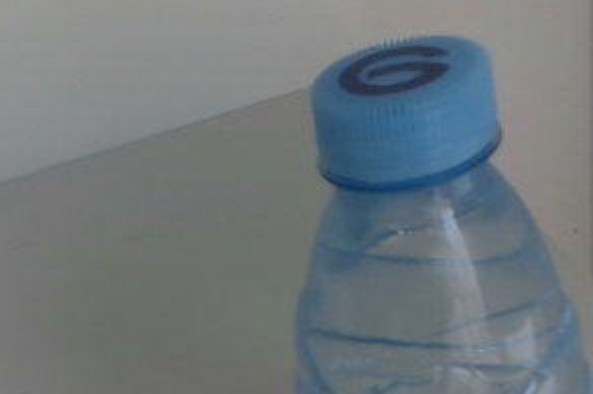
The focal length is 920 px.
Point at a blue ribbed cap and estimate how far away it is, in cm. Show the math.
Location: (405, 104)
Edge pixels: (316, 123), (495, 101)
Size in the image = √((495 - 316)² + (123 - 101)²) = 180 px
Physical size ≈ 3.0 cm
Depth = focal length × physical size / size in the image = 920 × 3.0 / 180 = 15.3 cm
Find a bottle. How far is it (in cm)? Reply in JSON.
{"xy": [445, 378], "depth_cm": 17.0}
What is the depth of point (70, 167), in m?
0.561
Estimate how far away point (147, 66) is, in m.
0.553
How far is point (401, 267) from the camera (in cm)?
16.6
